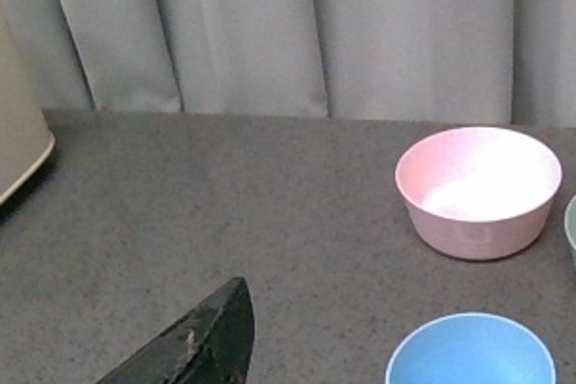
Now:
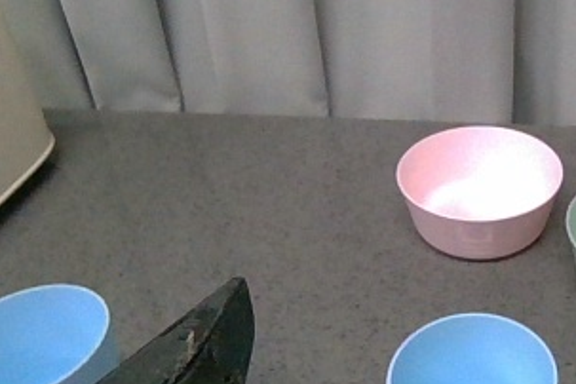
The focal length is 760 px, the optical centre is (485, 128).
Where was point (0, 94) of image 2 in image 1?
[1, 94]
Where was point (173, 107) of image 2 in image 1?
[173, 107]
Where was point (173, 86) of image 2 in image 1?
[173, 86]
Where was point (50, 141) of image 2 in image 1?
[50, 142]
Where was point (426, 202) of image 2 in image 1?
[425, 203]
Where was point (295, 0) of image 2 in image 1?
[295, 1]
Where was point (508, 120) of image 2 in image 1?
[507, 121]
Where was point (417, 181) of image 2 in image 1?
[416, 182]
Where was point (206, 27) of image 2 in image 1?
[206, 28]
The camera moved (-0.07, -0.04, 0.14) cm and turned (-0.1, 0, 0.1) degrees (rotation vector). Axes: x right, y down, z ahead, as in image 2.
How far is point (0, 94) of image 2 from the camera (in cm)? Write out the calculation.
Match in image 1: (1, 94)
Lens distortion: too large to triangulate
Depth by eye: about 56.7 cm
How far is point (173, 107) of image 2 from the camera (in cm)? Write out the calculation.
Match in image 1: (173, 107)
Lens distortion: small
With the camera's turn undone = (173, 107) rotated by (0.1, 0, -0.1) degrees = (173, 106)
Disparity in y = 106 - 107 = -1 px, too small to triangulate
Depth by eye: about 72.6 cm
